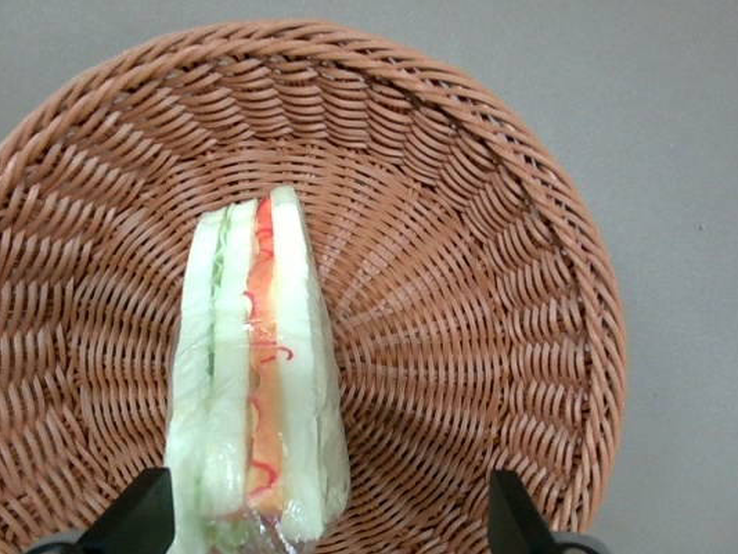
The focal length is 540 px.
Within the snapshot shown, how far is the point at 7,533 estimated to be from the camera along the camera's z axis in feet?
0.750

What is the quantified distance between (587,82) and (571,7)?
1.48 inches

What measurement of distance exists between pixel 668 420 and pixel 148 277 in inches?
10.93

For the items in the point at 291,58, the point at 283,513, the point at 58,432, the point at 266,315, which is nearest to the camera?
the point at 283,513

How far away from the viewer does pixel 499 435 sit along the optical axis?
266mm

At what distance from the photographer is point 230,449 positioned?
0.160 m

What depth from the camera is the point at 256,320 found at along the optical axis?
19.2cm

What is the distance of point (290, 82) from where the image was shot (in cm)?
23.0

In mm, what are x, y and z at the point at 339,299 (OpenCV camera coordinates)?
(-14, 11, 262)

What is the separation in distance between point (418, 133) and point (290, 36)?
0.065 meters

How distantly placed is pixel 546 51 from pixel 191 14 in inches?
7.00

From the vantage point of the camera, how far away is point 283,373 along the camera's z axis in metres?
0.178

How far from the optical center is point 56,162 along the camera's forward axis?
0.227 metres

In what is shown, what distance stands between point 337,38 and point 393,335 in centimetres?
13.3

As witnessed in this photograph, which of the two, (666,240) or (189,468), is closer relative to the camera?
(189,468)

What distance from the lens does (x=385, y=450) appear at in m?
0.266

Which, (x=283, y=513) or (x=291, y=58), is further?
(x=291, y=58)

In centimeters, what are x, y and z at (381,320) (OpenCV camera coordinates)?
(0.6, 2.2, 26.2)

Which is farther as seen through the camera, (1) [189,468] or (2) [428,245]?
(2) [428,245]

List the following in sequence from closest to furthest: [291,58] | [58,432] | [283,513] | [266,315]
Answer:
[283,513] → [266,315] → [291,58] → [58,432]

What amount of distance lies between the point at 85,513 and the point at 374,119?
0.753ft

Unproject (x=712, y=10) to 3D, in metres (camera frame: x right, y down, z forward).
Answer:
(0.173, -0.134, 0.274)

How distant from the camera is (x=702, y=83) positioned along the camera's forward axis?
0.275 meters
